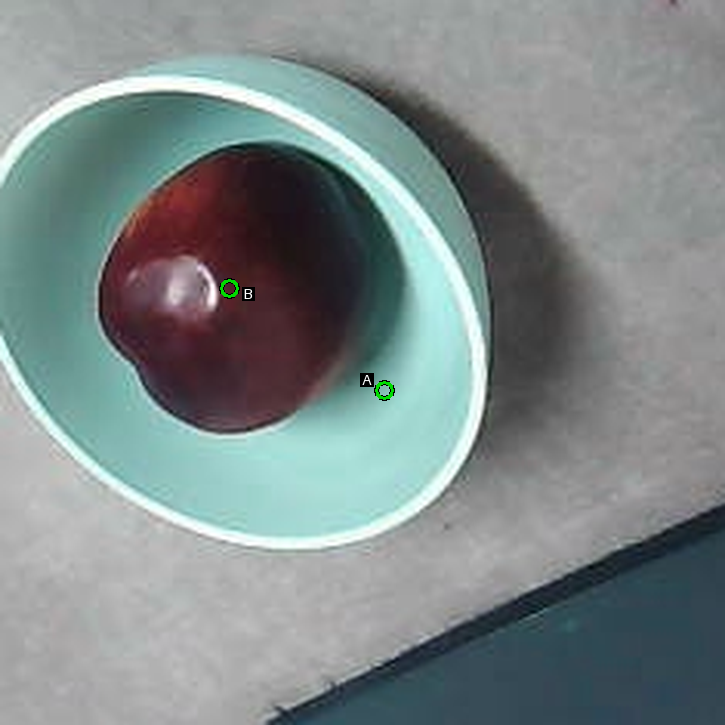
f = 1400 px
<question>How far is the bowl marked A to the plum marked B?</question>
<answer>6.5 cm</answer>
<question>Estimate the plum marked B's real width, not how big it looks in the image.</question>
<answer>5.8 cm</answer>
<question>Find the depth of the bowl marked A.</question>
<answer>35.1 cm</answer>
